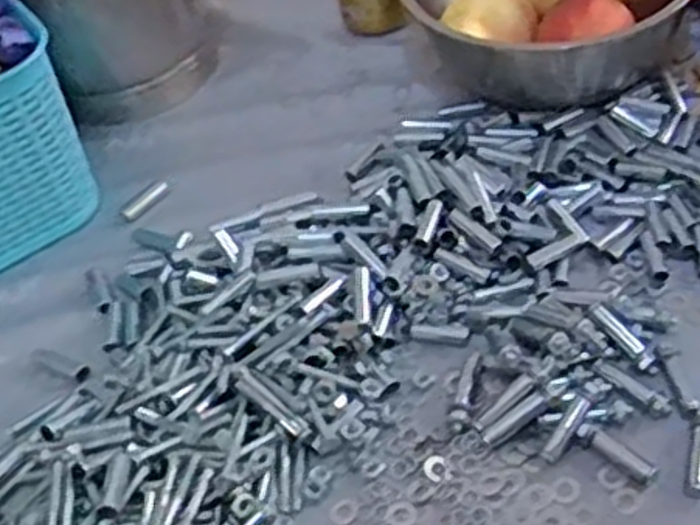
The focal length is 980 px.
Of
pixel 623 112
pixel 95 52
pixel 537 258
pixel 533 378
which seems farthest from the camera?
pixel 95 52

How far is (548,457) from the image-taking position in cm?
54.3

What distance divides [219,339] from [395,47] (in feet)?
1.17

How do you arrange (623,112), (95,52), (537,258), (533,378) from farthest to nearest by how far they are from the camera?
(95,52) → (623,112) → (537,258) → (533,378)

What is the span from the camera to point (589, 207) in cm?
67.5

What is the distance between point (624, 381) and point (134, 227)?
0.38 meters

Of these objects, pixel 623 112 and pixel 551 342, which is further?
pixel 623 112

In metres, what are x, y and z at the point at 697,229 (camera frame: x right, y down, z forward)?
(0.234, -0.023, 0.636)

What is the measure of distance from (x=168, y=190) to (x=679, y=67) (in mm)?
411

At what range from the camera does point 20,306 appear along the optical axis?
730mm

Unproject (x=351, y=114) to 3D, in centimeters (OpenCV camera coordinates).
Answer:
(0.4, -11.6, 78.9)

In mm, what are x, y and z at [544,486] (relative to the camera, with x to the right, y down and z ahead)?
(107, 125, 534)

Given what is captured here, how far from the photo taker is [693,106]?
0.73 meters

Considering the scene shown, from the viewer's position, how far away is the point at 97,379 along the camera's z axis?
2.152 ft

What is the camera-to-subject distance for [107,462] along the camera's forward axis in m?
0.57

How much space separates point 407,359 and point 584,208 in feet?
0.56

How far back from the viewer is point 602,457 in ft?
1.77

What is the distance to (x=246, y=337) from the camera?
0.62 meters

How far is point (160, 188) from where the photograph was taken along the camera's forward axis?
0.78m

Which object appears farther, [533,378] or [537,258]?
[537,258]

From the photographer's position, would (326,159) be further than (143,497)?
Yes

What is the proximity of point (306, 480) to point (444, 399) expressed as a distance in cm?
9.2

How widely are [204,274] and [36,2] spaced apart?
274 millimetres
